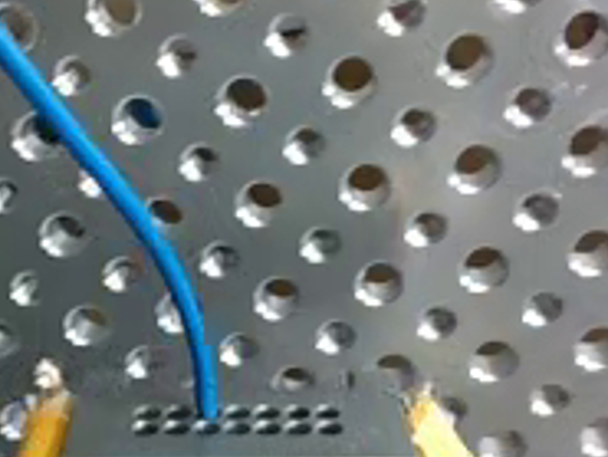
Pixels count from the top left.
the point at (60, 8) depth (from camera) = 179 millimetres.
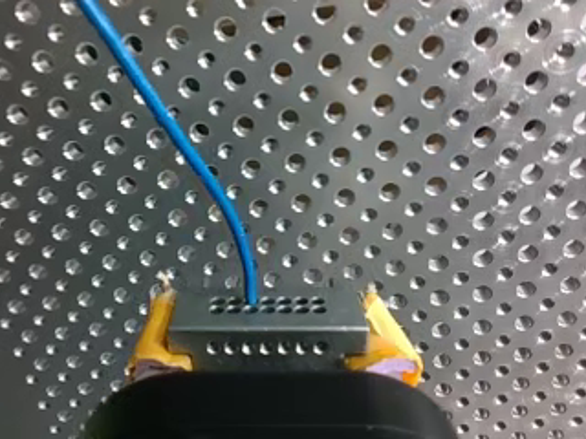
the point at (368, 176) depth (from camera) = 254 millimetres.
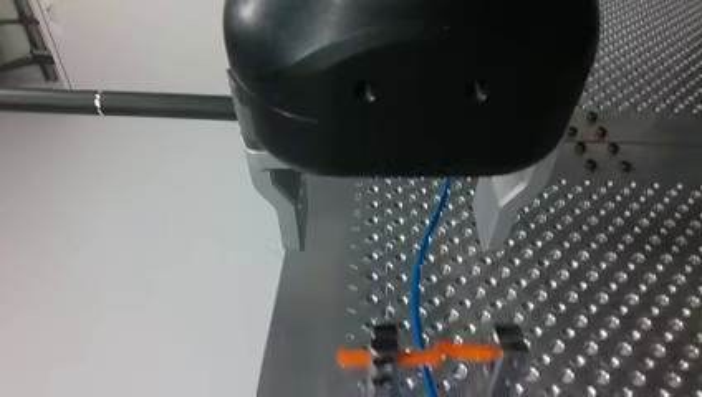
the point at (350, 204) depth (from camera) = 402 millimetres.
